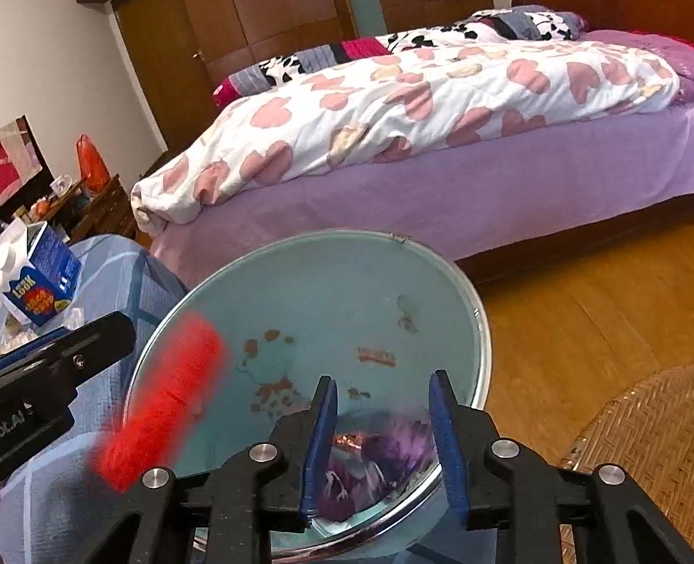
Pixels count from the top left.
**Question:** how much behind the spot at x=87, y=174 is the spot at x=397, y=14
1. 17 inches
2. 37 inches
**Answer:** 2. 37 inches

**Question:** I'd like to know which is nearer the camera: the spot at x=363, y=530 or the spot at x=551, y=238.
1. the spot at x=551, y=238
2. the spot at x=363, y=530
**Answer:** 2. the spot at x=363, y=530

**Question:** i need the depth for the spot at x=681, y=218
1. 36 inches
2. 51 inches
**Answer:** 1. 36 inches

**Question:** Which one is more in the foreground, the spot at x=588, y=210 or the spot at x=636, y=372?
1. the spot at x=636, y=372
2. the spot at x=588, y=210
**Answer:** 1. the spot at x=636, y=372

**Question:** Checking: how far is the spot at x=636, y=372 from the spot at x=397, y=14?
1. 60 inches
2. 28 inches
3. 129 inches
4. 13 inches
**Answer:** 3. 129 inches

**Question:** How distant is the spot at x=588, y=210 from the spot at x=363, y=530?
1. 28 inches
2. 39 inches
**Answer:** 2. 39 inches

